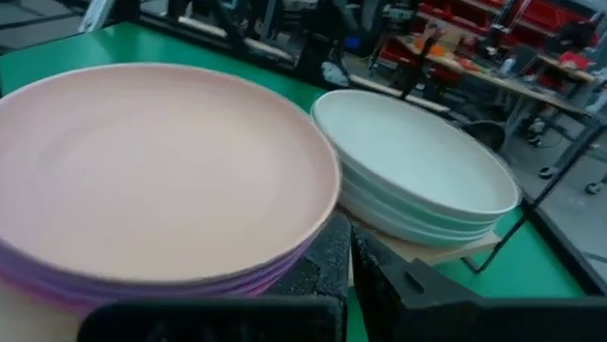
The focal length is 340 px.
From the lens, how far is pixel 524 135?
13.874 feet

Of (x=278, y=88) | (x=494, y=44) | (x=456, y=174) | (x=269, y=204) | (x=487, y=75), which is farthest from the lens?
(x=494, y=44)

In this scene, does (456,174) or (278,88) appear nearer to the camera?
(456,174)

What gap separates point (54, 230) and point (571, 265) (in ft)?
1.668

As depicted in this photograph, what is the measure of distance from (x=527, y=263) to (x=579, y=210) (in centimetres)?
333.1

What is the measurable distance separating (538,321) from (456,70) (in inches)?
126.12

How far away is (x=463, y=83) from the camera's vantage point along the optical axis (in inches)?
122.81

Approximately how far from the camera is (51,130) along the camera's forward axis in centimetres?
20.5

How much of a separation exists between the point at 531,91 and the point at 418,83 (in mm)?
1133

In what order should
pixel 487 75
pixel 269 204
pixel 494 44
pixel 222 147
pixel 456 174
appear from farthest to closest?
1. pixel 494 44
2. pixel 487 75
3. pixel 456 174
4. pixel 222 147
5. pixel 269 204

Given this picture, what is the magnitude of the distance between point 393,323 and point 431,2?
446.7cm

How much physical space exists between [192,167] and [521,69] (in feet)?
12.992

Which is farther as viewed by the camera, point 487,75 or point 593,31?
point 593,31

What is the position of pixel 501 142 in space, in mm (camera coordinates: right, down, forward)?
(430, -62, 711)

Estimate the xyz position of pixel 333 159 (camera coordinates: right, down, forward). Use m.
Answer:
(0.019, -0.008, 0.214)

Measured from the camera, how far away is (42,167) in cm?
18.5

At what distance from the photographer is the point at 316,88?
25.52 inches

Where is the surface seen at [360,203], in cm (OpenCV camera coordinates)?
(4.3, 2.4, 24.8)

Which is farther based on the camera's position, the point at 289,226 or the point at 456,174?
the point at 456,174

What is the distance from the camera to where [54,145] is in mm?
201

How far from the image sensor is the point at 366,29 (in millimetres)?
390

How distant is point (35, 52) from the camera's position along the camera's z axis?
0.419 m

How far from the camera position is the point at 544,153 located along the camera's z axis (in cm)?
392.5
